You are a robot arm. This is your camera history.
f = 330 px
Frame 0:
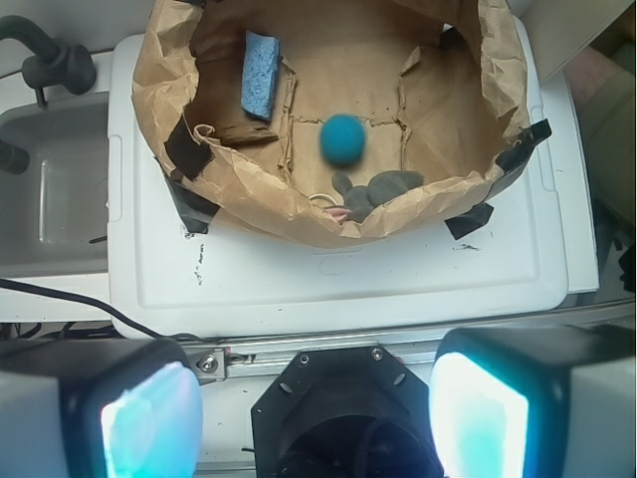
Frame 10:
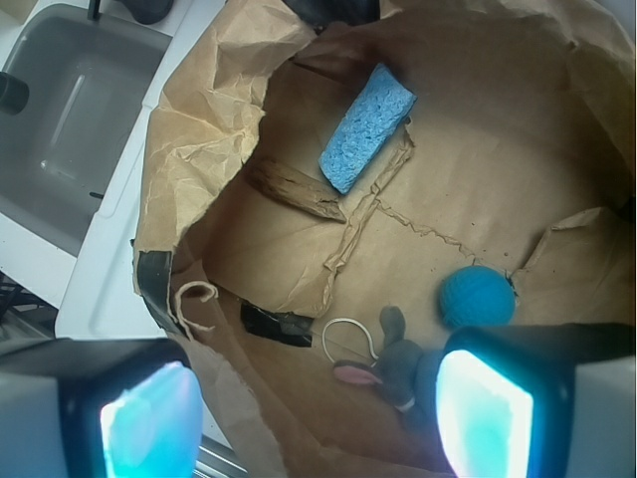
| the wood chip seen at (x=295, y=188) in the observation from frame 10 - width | 21 mm |
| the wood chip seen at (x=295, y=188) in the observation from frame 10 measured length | 68 mm |
